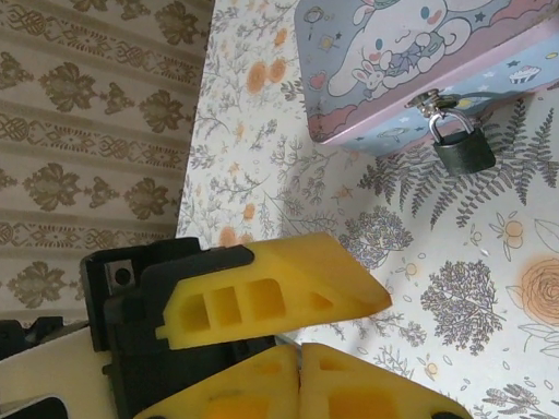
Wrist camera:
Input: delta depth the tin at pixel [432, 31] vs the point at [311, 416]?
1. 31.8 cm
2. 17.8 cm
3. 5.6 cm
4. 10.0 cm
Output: 2. 17.8 cm
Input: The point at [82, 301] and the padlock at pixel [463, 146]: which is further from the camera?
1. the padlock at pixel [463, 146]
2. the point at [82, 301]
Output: 2. the point at [82, 301]
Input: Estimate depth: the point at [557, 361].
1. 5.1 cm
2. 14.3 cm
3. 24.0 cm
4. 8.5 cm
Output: 3. 24.0 cm
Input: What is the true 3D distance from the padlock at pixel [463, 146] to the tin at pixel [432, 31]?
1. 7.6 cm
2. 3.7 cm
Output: 1. 7.6 cm
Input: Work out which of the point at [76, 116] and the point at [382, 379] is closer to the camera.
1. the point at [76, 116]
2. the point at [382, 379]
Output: 2. the point at [382, 379]
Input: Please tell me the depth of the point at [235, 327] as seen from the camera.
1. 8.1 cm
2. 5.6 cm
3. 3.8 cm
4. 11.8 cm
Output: 4. 11.8 cm
